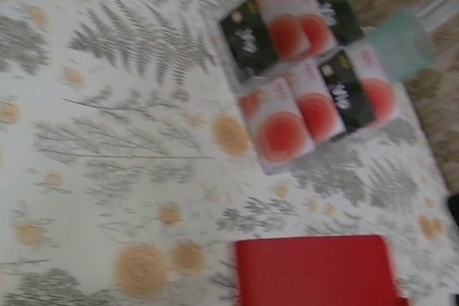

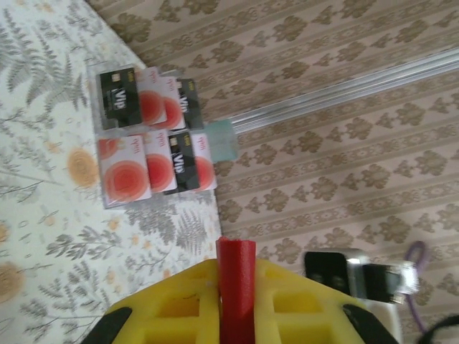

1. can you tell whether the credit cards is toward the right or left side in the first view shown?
Right.
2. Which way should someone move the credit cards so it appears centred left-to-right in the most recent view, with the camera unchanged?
Right.
